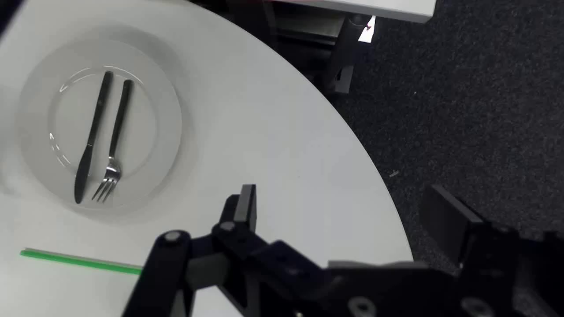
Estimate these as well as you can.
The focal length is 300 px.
Please compute the straight-line distance between the surface at x=506, y=145 and the surface at x=531, y=126. Answer in a sentence.
A string stretched from the surface at x=506, y=145 to the surface at x=531, y=126 would measure 111 millimetres.

Please compute the straight-line distance between the surface at x=73, y=160 and the surface at x=539, y=200. Answer in a sentence.
A string stretched from the surface at x=73, y=160 to the surface at x=539, y=200 would measure 1468 millimetres.

Please compute the straight-line distance between the surface at x=45, y=276 and the surface at x=105, y=241. Answer in a sentence.
A string stretched from the surface at x=45, y=276 to the surface at x=105, y=241 would measure 116 millimetres.

i need the depth for the surface at x=515, y=158
Answer in a sentence.
The z-distance from the camera to the surface at x=515, y=158 is 1131 millimetres.

